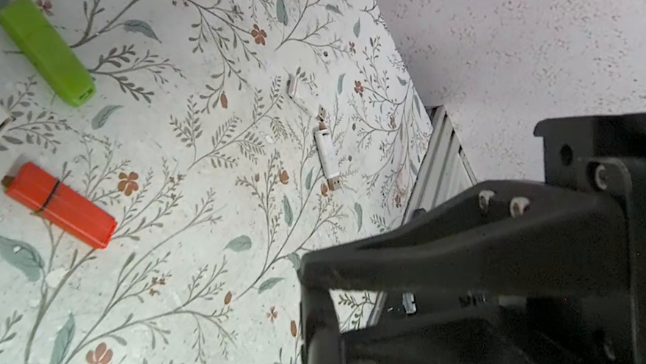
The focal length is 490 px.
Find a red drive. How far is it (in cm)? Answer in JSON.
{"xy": [34, 187], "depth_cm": 24.7}
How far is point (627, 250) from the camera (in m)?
0.124
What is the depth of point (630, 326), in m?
0.122
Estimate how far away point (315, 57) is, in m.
0.505
